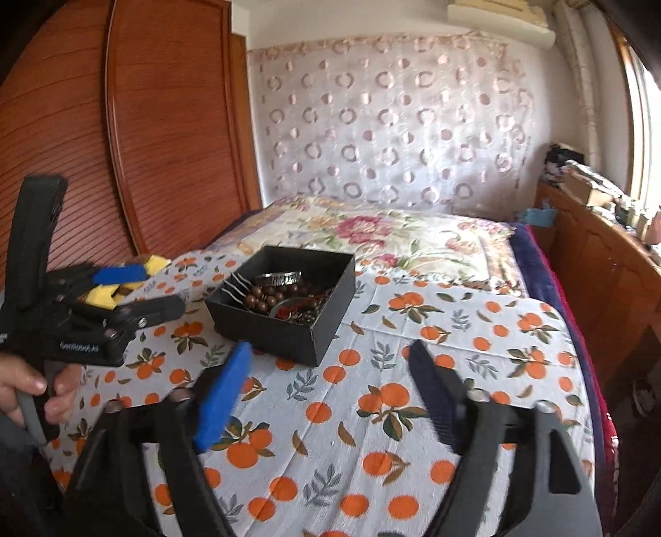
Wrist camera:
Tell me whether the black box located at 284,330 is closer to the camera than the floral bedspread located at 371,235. yes
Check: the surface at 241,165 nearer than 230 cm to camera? yes
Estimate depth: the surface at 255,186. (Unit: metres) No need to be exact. Its depth is about 2.23 m.
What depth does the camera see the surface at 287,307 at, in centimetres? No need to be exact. Its depth is about 28 cm.
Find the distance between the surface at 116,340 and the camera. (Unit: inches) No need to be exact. Approximately 4 in.
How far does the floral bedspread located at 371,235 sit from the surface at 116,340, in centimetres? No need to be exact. 106 cm or so.
